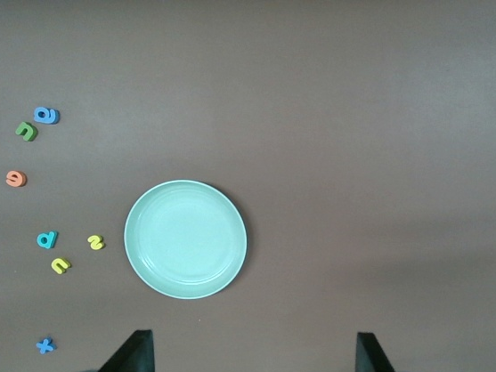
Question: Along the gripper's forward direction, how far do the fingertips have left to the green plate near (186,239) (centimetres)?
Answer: Around 41.6cm to go.

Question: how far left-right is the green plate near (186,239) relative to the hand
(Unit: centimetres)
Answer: For the green plate near (186,239): 14.4cm to the left.

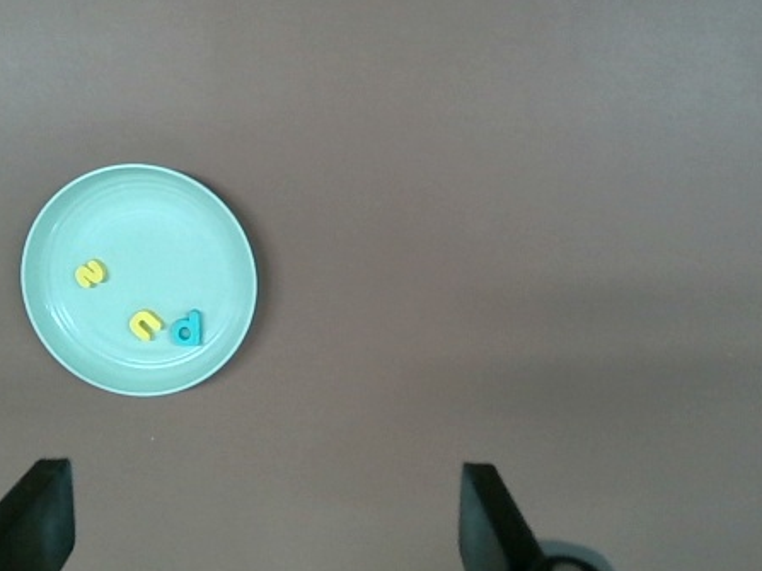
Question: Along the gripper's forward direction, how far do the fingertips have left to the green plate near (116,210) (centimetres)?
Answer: Around 40.8cm to go.

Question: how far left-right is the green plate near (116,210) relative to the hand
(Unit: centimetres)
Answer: For the green plate near (116,210): 15.6cm to the left.

